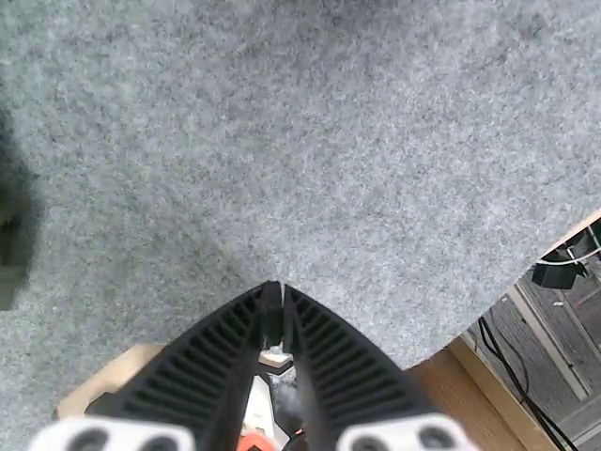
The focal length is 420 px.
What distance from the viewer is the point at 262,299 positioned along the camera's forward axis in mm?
127

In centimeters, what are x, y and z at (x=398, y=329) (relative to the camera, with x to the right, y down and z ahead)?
(4.7, 5.4, 22.3)

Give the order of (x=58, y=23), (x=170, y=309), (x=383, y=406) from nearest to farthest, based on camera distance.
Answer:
(x=383, y=406), (x=58, y=23), (x=170, y=309)

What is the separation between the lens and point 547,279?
44.07 inches

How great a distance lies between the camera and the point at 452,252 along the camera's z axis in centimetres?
22.2

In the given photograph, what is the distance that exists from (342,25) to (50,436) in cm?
19.2

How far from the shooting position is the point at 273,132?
0.206 m

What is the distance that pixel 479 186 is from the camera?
22.0cm

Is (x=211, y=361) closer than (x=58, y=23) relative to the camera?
Yes

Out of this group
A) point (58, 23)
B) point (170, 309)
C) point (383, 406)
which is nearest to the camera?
point (383, 406)

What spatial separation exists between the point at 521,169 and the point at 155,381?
8.04 inches

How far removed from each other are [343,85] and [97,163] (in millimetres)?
125

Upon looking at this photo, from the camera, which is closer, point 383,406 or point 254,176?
point 383,406

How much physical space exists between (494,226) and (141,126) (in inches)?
7.30

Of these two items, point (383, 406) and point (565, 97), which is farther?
point (565, 97)

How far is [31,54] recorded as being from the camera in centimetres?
19.4

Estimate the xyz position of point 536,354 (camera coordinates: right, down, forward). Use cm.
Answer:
(69.6, 39.3, 130.1)

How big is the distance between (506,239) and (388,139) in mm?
84

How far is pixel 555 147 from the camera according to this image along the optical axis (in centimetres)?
21.9

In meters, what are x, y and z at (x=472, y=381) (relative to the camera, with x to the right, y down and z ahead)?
(0.141, 0.134, 0.367)

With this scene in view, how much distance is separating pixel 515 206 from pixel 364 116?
0.093 meters

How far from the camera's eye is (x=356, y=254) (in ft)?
0.713

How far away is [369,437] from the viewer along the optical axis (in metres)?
0.075
